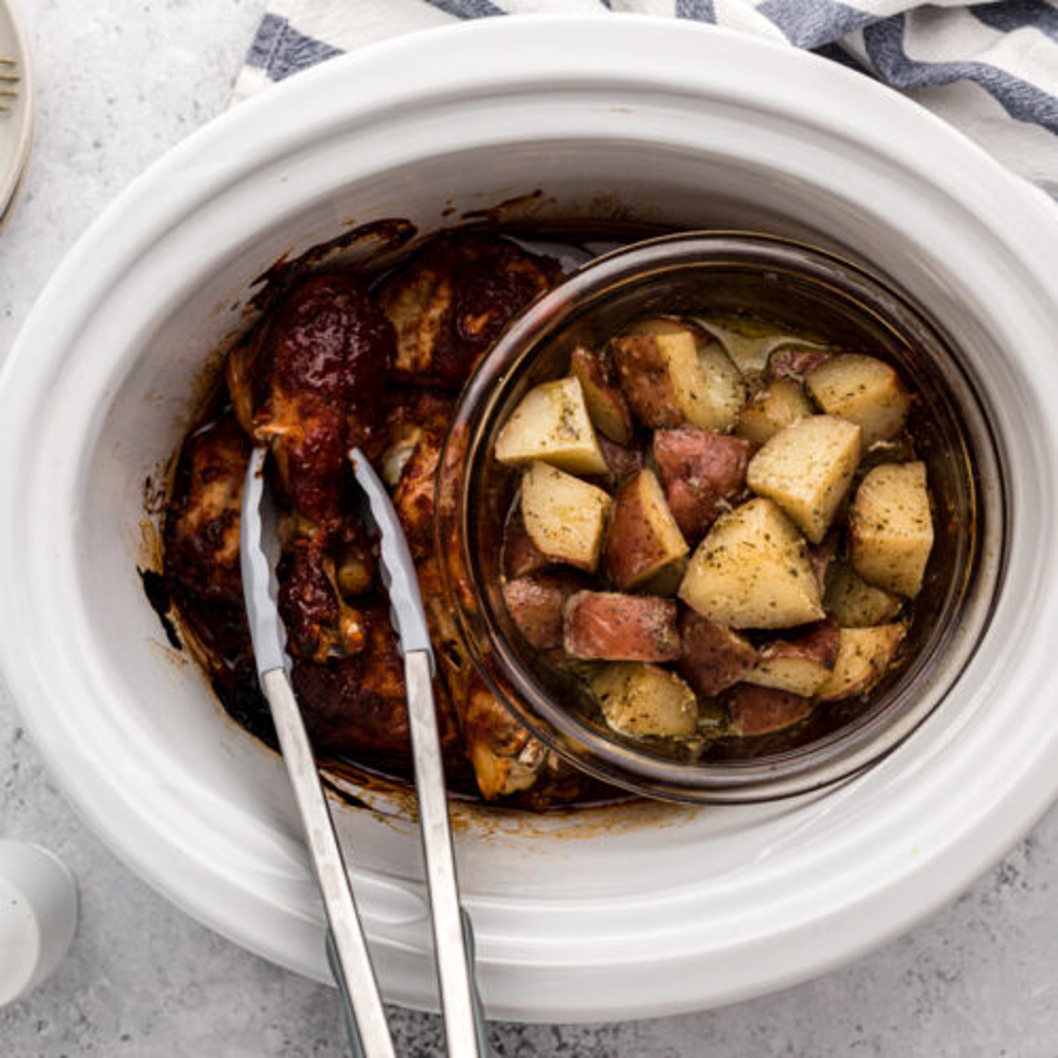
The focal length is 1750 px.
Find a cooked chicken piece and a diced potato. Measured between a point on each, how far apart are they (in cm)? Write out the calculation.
Cooked chicken piece: at (466, 690), depth ≈ 56.6 cm
Diced potato: at (754, 572), depth ≈ 49.5 cm
Difference in the image plane ≈ 9.3 cm
Depth difference = 56.6 - 49.5 = 7.1 cm
Total distance = √(difference in the image plane² + depth difference²) = √(9.3² + 7.1²) = 11.7 cm
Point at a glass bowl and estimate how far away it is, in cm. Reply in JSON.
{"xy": [796, 309], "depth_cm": 54.5}
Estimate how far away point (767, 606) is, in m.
0.499
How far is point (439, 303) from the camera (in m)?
0.571
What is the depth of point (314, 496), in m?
0.549
